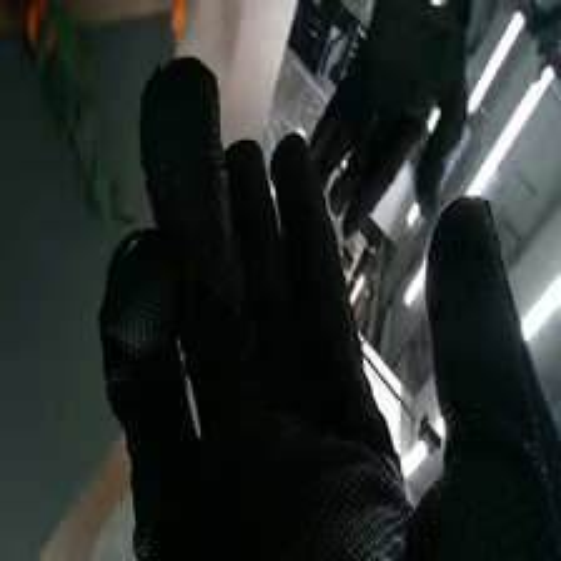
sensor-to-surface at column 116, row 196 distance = 19.3 cm
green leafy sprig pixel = column 83, row 118
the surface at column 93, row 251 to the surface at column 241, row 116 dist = 19.7 cm
